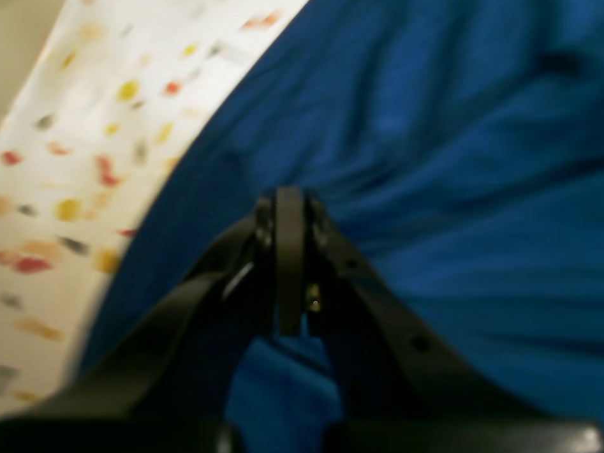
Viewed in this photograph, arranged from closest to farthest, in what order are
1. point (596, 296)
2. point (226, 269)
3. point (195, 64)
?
point (226, 269) < point (596, 296) < point (195, 64)

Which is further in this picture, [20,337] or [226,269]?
[20,337]

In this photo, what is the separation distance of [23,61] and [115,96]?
63mm

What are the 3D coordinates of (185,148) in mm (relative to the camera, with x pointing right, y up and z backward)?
(-61, 40, -178)

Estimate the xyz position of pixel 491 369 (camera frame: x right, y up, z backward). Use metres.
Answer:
(0.080, -0.061, -0.149)

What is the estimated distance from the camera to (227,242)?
0.307 ft

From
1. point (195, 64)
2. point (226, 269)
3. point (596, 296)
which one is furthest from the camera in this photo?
point (195, 64)

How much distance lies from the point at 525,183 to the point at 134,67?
206 millimetres

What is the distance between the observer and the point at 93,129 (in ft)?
0.595

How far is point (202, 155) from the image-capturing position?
0.176 m

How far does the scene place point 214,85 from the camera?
0.184 m

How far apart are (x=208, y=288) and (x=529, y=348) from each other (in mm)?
142

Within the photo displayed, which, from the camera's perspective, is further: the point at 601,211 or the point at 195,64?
the point at 195,64

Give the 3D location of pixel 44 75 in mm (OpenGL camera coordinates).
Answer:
(-144, 85, -187)

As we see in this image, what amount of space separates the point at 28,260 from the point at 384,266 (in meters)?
0.177

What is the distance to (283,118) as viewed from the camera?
17.6 centimetres

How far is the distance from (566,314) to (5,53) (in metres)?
0.317

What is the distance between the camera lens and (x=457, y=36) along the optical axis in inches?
6.90

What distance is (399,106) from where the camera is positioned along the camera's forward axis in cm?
17.2

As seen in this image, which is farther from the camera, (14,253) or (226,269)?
(14,253)

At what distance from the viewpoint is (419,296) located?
155 mm

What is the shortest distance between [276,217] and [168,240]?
8.6cm

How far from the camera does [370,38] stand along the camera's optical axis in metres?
0.181
